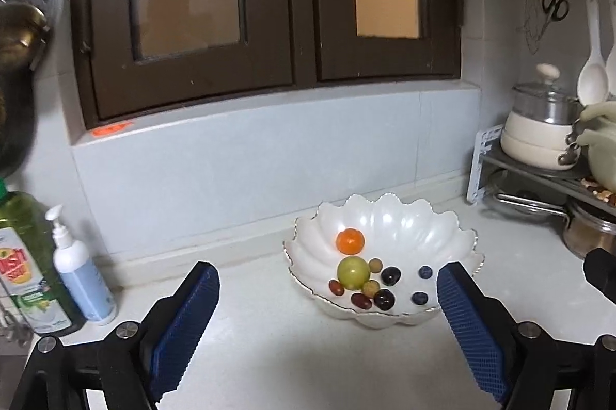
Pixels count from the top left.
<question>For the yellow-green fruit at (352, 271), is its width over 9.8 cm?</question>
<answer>no</answer>
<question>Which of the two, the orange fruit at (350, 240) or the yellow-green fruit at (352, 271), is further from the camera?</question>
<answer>the orange fruit</answer>
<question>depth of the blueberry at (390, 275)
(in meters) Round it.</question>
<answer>0.43 m</answer>
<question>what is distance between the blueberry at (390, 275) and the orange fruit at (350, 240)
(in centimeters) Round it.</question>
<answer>10 cm</answer>
